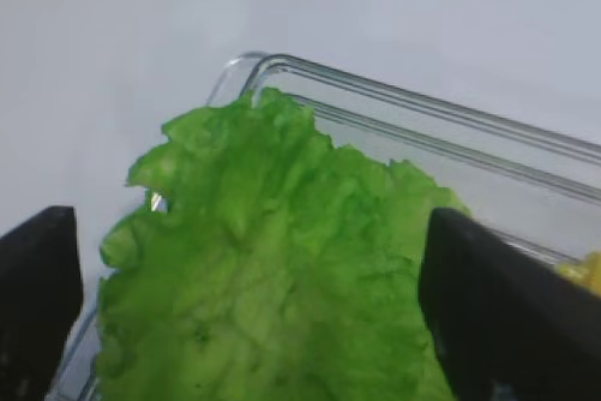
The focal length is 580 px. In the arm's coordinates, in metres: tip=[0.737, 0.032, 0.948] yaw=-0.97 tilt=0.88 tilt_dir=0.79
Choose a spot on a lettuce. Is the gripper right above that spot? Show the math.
Lettuce: pixel (262, 311)
Where the gripper would land: (288, 299)
Gap right in the image ≈ -0.006 m
Gap up in the image ≈ -0.004 m
Image right, in the arm's axes = (cos(yaw), sin(yaw)) = (cos(-0.97), sin(-0.97)) = (0.565, -0.825)
Image up, in the arm's axes = (-sin(yaw), cos(yaw)) = (0.825, 0.565)
Move = gap right · image right + gap up · image up = -0.006 · (0.565, -0.825) + (-0.004) · (0.825, 0.565) = (-0.007, 0.003) m
Goal = tip + move = (0.737, 0.032) + (-0.007, 0.003) = (0.730, 0.035) m
Length of the move = √((-0.007)² + 0.003²) = 0.008 m
Lined up (within 0.02 m)? 0.008 < 0.02, so yes
